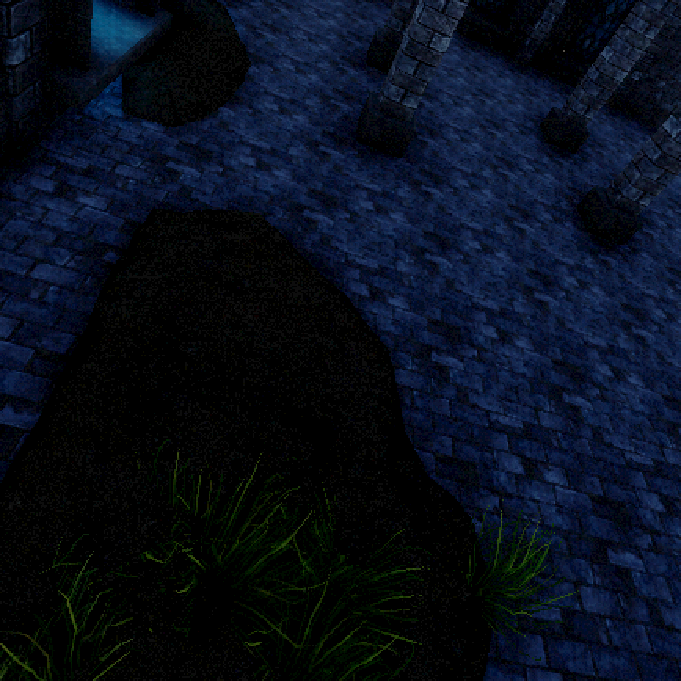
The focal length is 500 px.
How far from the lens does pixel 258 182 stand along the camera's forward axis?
18.0 feet

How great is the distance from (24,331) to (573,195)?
27.5 feet

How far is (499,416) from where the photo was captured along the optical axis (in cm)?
466

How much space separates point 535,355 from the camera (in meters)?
5.38

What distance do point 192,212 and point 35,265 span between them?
1.41 metres

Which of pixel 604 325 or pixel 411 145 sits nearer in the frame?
pixel 604 325

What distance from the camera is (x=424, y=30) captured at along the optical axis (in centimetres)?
570

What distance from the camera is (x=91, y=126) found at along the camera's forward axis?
5073mm

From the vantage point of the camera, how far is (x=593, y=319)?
623cm

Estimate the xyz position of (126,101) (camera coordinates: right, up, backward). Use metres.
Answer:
(-2.42, 2.73, -5.49)

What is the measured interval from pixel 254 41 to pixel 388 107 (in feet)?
9.59

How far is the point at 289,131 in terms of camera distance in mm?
6394

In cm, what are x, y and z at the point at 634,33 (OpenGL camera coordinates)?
(524, 546, -807)

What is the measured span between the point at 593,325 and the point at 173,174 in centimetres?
522

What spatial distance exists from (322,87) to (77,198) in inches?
183

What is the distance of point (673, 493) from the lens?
4.86 m

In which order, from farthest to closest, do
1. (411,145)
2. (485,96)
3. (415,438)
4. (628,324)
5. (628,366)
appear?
(485,96) → (411,145) → (628,324) → (628,366) → (415,438)

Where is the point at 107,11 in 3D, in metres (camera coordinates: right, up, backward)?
(-2.60, 3.68, -5.29)

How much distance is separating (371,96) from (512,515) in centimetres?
563

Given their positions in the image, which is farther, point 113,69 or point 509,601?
point 113,69

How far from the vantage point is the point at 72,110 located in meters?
5.11

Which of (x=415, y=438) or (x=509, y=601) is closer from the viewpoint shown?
(x=509, y=601)

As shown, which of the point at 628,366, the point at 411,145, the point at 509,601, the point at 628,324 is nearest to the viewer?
the point at 509,601
